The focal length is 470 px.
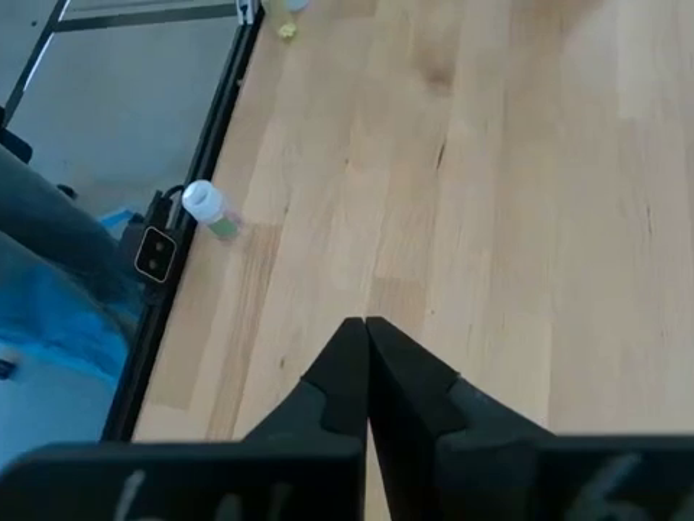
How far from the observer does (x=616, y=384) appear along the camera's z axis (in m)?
0.34

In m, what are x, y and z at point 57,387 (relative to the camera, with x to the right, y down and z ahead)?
(-0.887, 0.387, 1.372)

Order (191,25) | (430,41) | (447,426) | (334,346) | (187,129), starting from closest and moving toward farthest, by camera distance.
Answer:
1. (447,426)
2. (334,346)
3. (430,41)
4. (187,129)
5. (191,25)

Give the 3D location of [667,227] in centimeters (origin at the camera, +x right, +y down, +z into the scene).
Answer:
(24.5, -2.5, 36.7)

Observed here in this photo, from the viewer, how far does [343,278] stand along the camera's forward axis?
1.356ft

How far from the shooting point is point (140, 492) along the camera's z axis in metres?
0.03

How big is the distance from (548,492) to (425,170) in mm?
412

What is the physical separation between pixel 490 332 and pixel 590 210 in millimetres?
130

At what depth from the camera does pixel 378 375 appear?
0.288 ft

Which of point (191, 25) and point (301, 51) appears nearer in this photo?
point (301, 51)

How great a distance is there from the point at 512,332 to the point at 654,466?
13.68 inches

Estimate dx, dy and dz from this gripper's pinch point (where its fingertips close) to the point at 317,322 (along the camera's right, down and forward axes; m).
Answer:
(-0.031, 0.036, 0.294)

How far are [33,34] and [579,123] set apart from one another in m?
2.63

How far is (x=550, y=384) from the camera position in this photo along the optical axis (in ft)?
1.13

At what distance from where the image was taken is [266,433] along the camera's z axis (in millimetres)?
57

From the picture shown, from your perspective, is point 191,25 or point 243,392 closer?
point 243,392

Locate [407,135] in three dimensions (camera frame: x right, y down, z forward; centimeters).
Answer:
(5.7, -12.1, 45.4)

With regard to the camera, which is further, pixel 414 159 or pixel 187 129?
pixel 187 129

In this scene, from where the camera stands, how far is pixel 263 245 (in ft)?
1.46

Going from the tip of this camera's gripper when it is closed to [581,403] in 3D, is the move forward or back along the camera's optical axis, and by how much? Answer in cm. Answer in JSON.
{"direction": "forward", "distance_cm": 22.6}

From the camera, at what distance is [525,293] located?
0.37 metres

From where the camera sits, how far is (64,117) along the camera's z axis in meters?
1.87

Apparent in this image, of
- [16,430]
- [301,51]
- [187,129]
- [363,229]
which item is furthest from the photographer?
[187,129]

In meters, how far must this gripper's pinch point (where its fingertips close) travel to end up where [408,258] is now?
0.30

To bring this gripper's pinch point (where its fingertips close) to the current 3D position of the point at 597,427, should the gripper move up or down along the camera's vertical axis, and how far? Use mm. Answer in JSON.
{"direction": "down", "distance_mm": 97}

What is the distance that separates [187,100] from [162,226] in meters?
1.46

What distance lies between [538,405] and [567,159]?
0.21 metres
